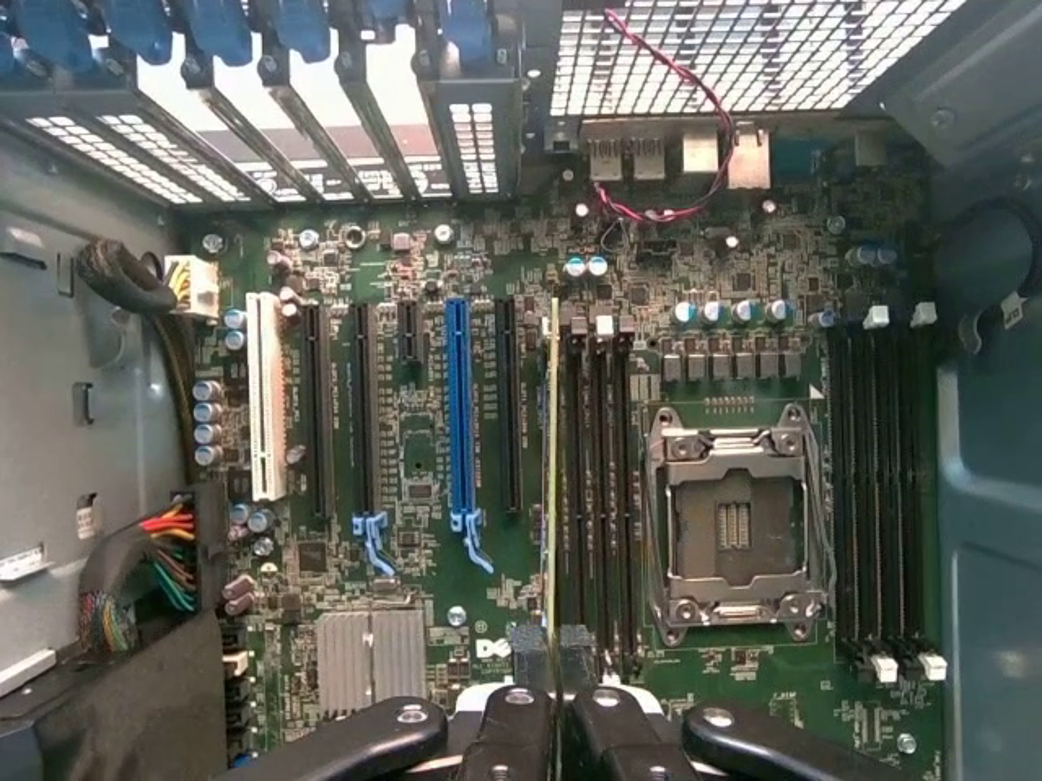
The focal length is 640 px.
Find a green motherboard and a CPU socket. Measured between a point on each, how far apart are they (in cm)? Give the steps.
Green motherboard: pixel (415, 490), depth ≈ 27.6 cm
CPU socket: pixel (733, 519), depth ≈ 27.5 cm
Offset across the image ≈ 13.7 cm
Depth offset = 27.6 - 27.5 = 0.1 cm
Total distance = √(offset across the image² + depth offset²) = √(13.7² + 0.1²) = 13.7 cm
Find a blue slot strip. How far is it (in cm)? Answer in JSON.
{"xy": [459, 415], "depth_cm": 27.2}
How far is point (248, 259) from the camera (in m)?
0.276
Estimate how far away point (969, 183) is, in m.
0.250
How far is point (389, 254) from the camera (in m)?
0.277
